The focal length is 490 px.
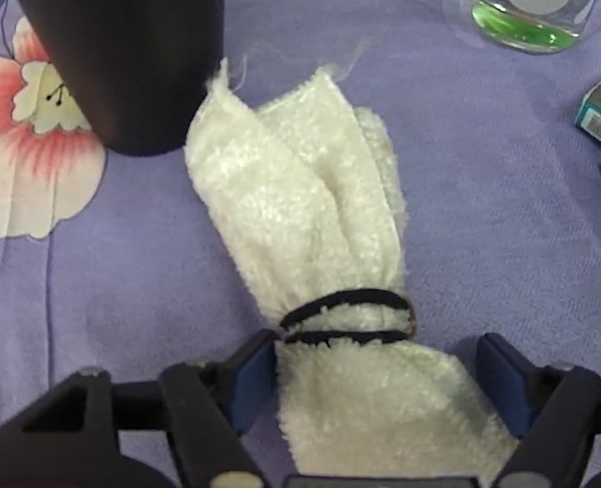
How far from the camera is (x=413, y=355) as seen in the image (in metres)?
0.12

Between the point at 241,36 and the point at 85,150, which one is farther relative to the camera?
the point at 241,36

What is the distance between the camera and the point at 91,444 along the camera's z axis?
0.224 feet

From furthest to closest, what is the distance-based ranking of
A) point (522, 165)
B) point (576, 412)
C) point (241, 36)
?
point (241, 36), point (522, 165), point (576, 412)

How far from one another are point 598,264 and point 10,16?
348 millimetres

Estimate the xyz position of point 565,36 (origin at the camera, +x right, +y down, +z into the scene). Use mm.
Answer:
(135, -109, 213)

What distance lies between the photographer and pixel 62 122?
0.21 meters

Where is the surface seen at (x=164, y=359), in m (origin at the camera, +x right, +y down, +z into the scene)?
(-0.047, 0.039, 0.160)

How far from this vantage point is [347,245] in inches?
5.16

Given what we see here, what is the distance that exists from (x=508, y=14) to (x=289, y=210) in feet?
0.55

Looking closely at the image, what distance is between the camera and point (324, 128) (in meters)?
0.15

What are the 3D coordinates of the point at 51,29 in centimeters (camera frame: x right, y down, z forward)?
(-8.6, -6.9, 13.8)

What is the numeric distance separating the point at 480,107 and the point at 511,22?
5.9cm

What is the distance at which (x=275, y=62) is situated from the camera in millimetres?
221

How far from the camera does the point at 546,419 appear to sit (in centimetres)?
7.3

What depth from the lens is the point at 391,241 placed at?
0.13m

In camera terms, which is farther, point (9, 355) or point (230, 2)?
point (230, 2)

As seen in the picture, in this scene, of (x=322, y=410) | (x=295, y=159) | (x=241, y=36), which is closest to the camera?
(x=322, y=410)

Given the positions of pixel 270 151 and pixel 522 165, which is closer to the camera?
pixel 270 151

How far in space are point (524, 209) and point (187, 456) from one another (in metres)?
0.16

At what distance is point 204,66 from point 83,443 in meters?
0.15

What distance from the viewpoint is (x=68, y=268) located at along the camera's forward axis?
0.578 feet

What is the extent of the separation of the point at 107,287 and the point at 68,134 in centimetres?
8.2
